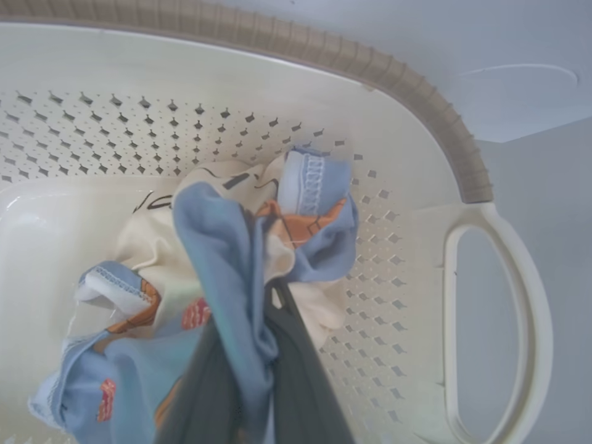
The estimated distance from the basket at <54, 123> to pixel <548, 29> is 22.0 centimetres.
From where the picture was taken, the basket at <54, 123> is about 12.2 centimetres away.
Pixel <190, 142> appears at a camera distance of 15.1 centimetres.
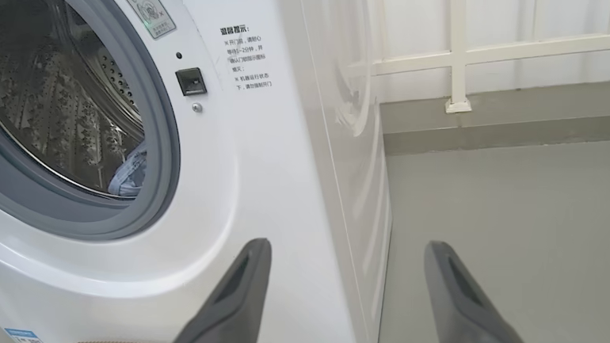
The estimated distance from pixel <407, 198> to the white railing at <543, 36> is 54.2 centimetres.
From where the picture was taken, pixel <51, 192> is about 52.3 centimetres away.
Pixel <407, 198> appears at a camera distance of 89.3 centimetres.
